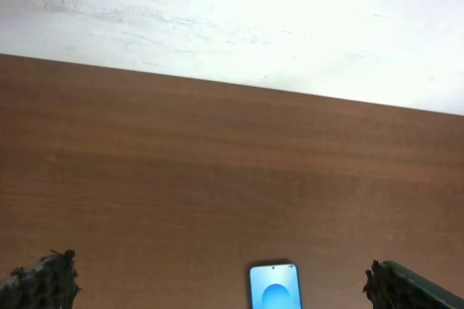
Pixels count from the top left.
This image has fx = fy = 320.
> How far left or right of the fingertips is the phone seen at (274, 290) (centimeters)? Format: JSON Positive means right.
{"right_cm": 6.7}
